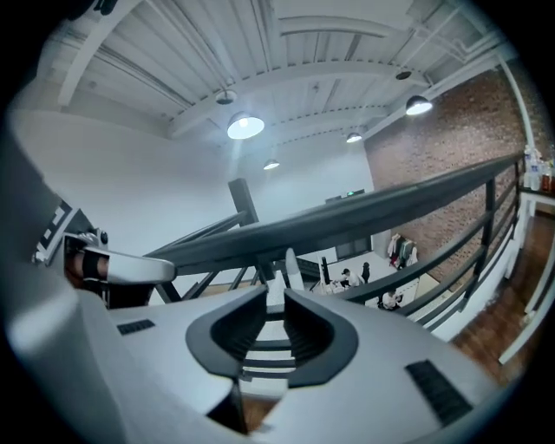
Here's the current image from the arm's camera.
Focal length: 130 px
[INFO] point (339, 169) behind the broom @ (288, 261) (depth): 4.8 m
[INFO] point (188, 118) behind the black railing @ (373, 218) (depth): 1.5 m
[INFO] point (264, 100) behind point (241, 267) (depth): 1.9 m
